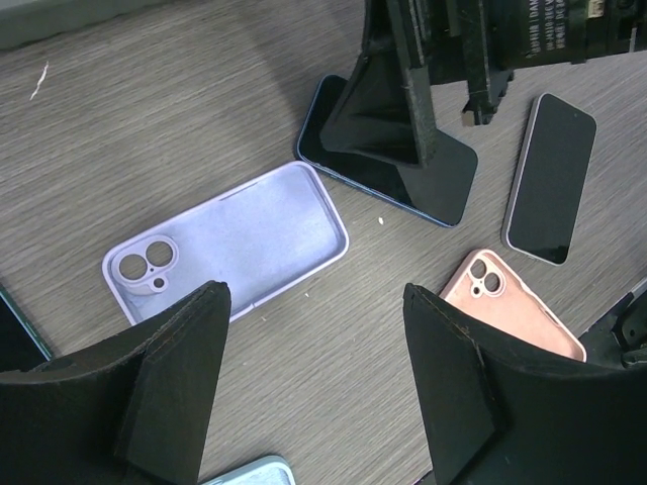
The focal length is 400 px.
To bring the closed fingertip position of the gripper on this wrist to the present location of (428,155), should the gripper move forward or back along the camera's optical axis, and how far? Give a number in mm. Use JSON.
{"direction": "forward", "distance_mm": 51}

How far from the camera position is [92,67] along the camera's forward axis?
24.6 centimetres

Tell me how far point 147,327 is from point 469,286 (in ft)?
0.912

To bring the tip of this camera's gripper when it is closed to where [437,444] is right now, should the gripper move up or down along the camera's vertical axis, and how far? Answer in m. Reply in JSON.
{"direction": "down", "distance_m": 0.037}

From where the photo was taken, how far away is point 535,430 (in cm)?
6.0

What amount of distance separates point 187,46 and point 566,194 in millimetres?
335

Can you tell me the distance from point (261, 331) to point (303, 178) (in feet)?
0.366

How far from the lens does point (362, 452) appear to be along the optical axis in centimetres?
29.2

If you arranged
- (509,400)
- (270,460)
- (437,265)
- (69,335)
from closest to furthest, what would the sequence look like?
(509,400), (69,335), (270,460), (437,265)

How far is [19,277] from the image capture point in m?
0.229

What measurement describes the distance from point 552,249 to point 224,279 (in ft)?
0.922

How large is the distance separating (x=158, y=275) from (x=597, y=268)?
0.386 m

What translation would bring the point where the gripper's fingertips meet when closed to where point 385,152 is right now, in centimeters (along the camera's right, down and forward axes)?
(3.8, -7.0, 7.4)

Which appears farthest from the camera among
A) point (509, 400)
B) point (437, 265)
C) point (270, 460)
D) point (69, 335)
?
point (437, 265)

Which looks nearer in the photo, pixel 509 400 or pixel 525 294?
pixel 509 400

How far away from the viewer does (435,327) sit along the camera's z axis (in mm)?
110

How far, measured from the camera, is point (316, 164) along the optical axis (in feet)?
0.929

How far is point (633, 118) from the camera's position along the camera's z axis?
1.305 feet

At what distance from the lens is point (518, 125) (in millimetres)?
351

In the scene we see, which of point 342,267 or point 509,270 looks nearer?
point 342,267

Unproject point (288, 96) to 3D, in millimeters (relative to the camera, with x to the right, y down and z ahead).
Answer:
(-26, -107, 286)

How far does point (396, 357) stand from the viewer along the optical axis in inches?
11.96

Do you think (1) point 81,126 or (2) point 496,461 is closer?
(2) point 496,461

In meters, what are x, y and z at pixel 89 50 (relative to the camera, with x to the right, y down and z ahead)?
(-0.148, -0.122, 0.246)

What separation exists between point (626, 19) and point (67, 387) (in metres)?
0.218

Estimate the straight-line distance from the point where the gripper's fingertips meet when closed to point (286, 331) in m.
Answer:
0.138

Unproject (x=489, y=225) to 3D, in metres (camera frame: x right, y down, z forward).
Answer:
(0.141, -0.016, 0.336)
